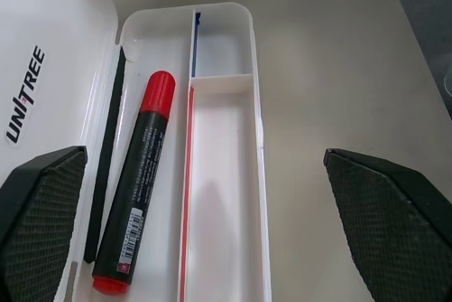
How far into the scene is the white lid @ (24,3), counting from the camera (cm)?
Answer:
Estimated at 16.8 centimetres.
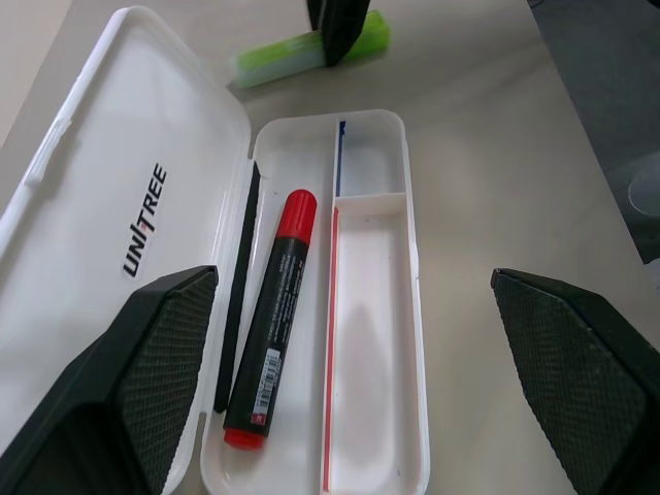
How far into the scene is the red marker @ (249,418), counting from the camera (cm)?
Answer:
Estimated at 15.7 centimetres.
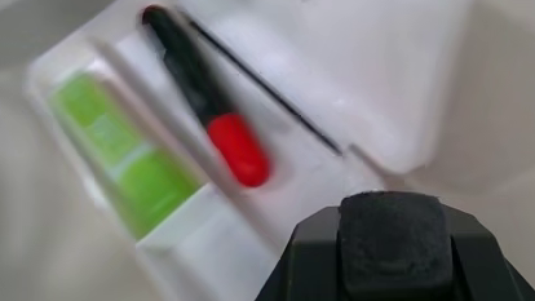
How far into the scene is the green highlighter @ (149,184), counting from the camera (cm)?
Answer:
Estimated at 19.7 centimetres.
